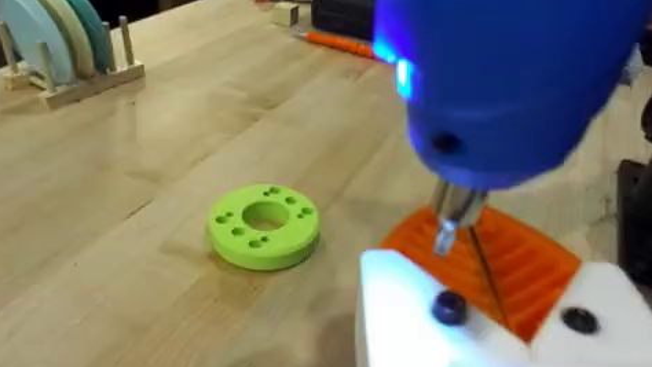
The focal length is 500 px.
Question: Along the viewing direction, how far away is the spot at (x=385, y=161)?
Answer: The spot at (x=385, y=161) sits about 518 mm away.

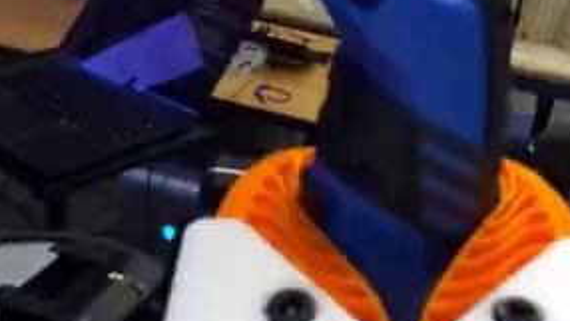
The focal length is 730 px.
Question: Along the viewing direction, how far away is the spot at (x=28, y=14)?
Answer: The spot at (x=28, y=14) sits about 1602 mm away.

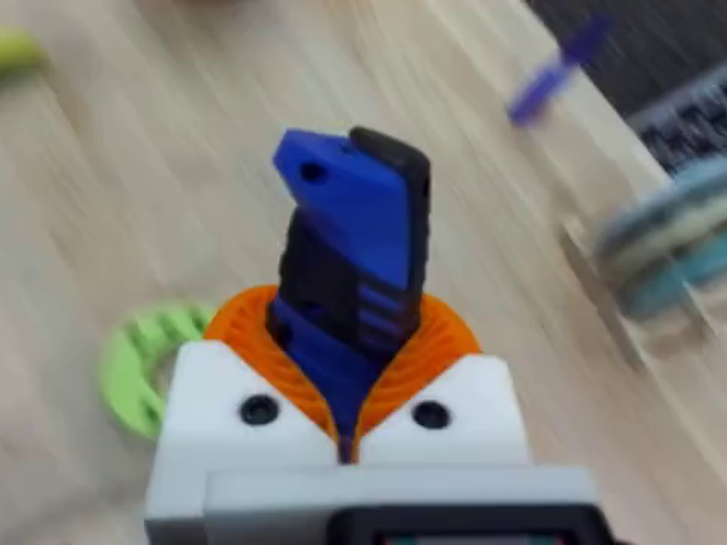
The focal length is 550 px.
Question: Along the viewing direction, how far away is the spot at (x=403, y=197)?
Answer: The spot at (x=403, y=197) sits about 142 mm away.

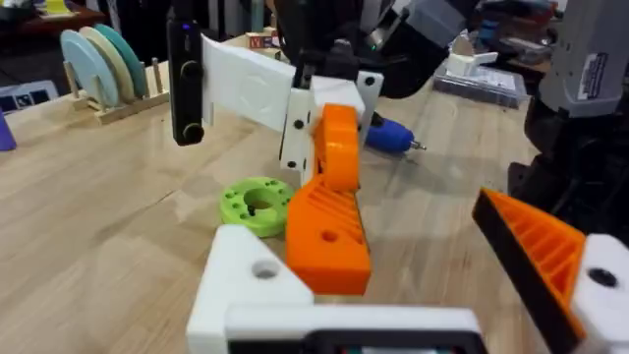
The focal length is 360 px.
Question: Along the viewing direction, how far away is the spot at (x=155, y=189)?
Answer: The spot at (x=155, y=189) sits about 429 mm away.

